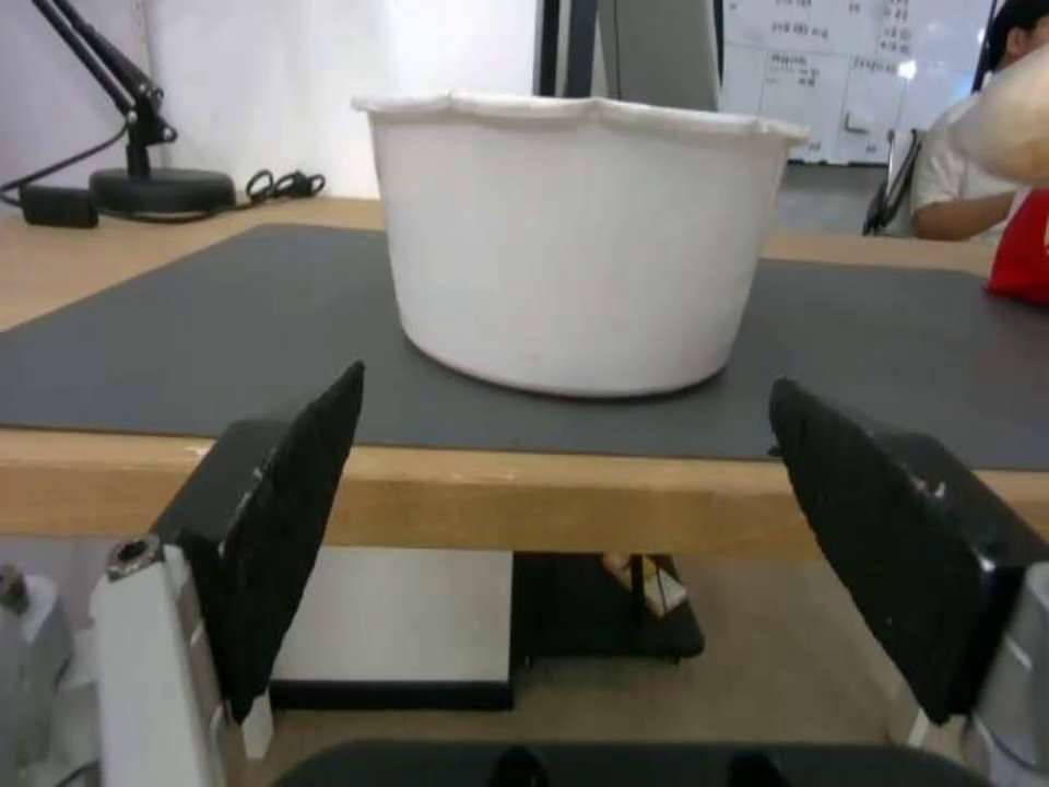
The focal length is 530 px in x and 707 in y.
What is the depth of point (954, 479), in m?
0.085
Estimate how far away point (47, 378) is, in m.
0.235
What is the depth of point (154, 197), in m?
0.578
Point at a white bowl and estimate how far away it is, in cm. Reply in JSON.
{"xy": [579, 234], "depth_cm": 21.5}
